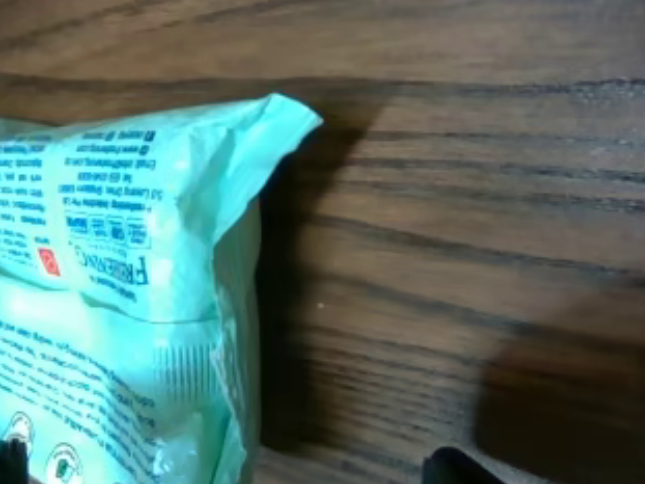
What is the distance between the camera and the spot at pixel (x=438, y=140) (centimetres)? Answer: 10
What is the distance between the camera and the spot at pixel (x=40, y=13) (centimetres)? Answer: 13
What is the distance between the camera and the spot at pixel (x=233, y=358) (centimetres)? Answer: 10
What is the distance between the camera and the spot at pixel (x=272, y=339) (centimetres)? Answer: 12
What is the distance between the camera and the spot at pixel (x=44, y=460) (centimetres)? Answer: 13
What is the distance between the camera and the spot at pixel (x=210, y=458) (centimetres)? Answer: 11
